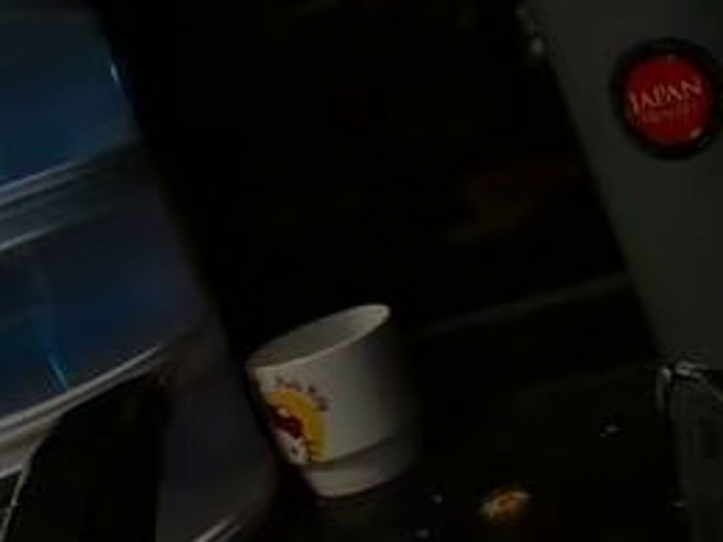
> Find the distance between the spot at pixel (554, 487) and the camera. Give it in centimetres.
~53.7 centimetres
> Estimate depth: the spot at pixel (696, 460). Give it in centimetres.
~10.1 centimetres
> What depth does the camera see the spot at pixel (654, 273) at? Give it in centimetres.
~47.0 centimetres
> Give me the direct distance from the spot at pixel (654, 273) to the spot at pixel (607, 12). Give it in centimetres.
~11.0 centimetres
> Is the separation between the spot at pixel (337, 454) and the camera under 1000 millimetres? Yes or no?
yes
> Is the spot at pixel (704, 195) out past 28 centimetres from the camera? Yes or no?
yes
